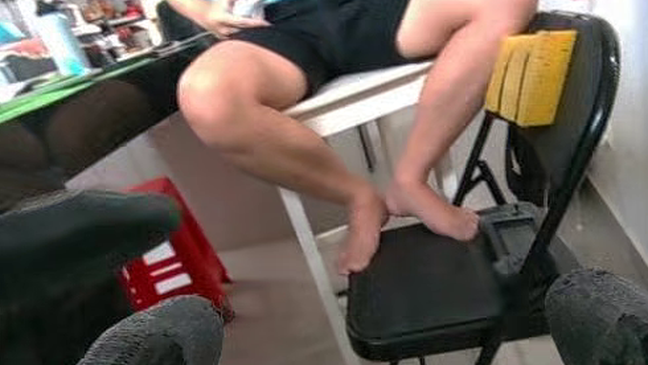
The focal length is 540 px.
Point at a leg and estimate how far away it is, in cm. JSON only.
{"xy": [234, 90], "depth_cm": 84.5}
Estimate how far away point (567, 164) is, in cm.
60.3
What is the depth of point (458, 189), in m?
1.016
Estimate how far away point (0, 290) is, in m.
0.172
